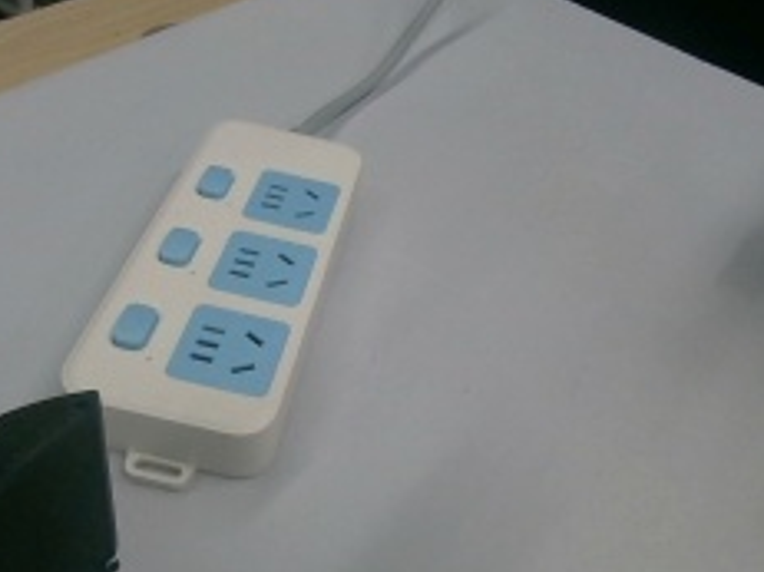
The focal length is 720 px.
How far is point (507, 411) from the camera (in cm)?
28.4
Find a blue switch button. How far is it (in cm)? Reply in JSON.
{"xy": [137, 322], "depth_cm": 24.1}
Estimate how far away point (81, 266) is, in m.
0.294
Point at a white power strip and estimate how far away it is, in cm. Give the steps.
Location: (186, 352)
Endpoints: (119, 275), (309, 333)
Apparent size = sqrt((309 - 119)**2 + (333 - 275)**2) = 199 px
Physical size ~ 7.1 cm
Distance = focal length * physical size / apparent size = 720 * 7.1 / 199 = 25.7 cm
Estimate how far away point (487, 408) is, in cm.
28.3
